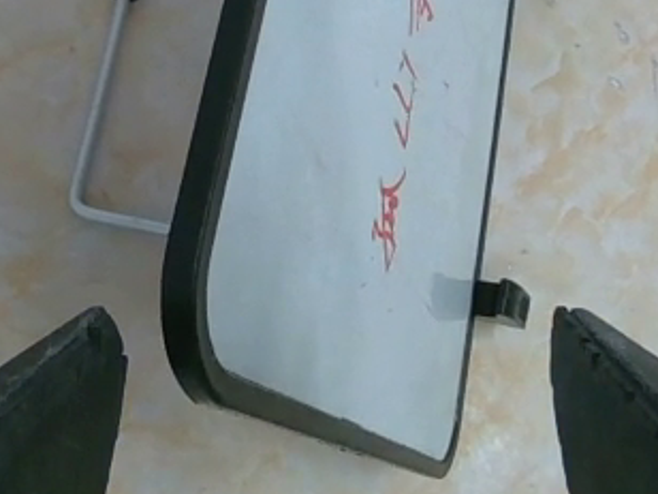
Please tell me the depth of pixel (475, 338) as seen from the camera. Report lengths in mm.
355
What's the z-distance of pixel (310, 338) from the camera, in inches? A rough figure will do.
7
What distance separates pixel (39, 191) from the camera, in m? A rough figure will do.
0.32
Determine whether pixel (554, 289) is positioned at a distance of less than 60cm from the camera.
yes
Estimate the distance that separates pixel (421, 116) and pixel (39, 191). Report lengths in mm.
148
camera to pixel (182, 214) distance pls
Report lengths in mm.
134
